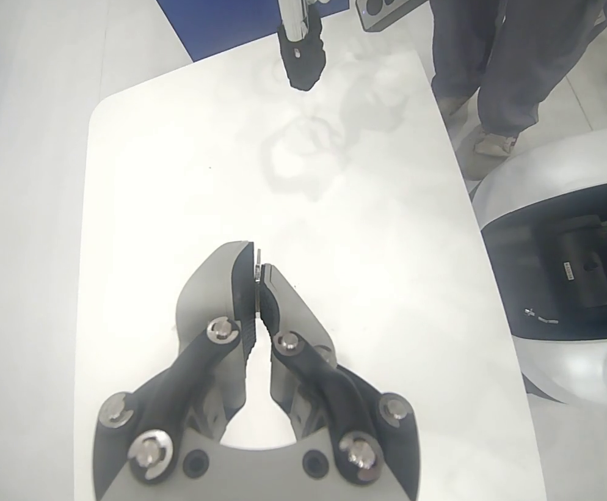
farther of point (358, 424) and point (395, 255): point (395, 255)
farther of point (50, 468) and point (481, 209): point (50, 468)
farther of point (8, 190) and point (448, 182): point (8, 190)
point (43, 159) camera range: 145 cm
